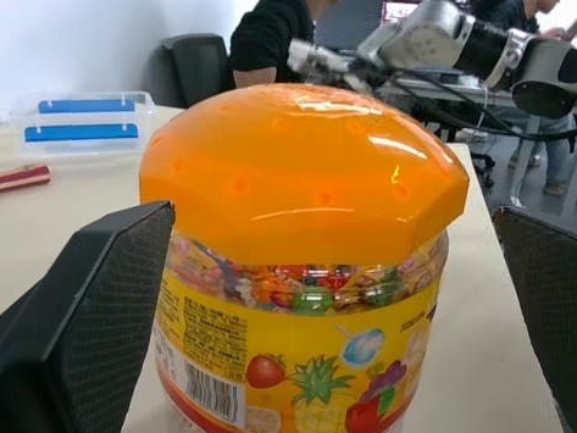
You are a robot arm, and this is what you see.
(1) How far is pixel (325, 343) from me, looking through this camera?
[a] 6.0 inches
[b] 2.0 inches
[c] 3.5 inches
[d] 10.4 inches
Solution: [a] 6.0 inches
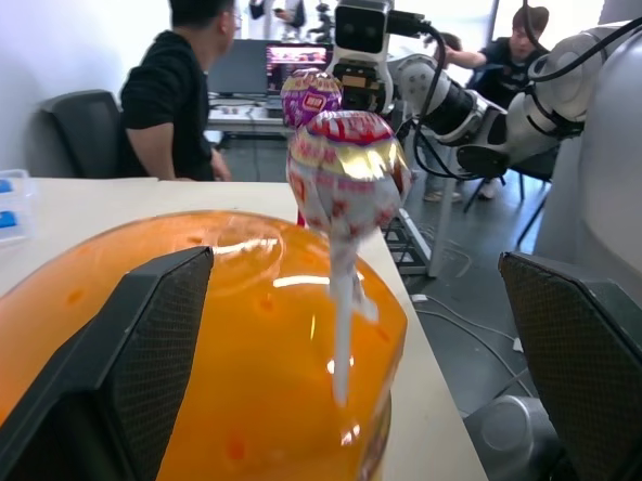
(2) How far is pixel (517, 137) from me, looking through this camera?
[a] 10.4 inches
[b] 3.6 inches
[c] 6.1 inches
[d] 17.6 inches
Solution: [d] 17.6 inches
